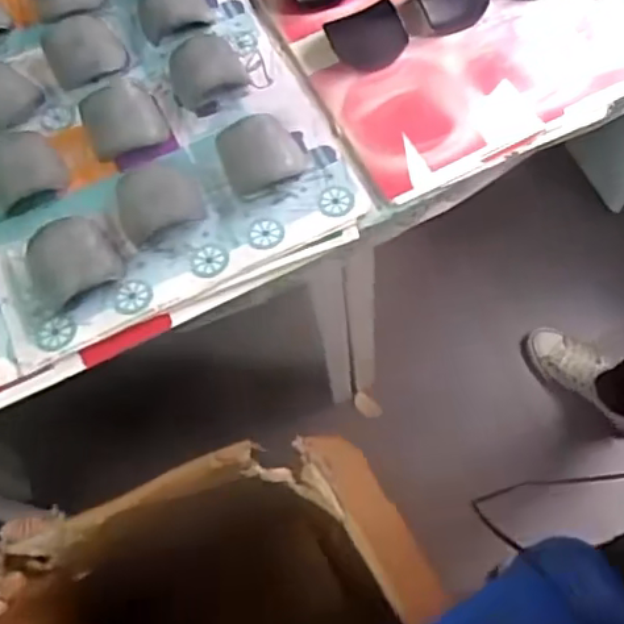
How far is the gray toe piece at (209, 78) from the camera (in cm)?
88.5
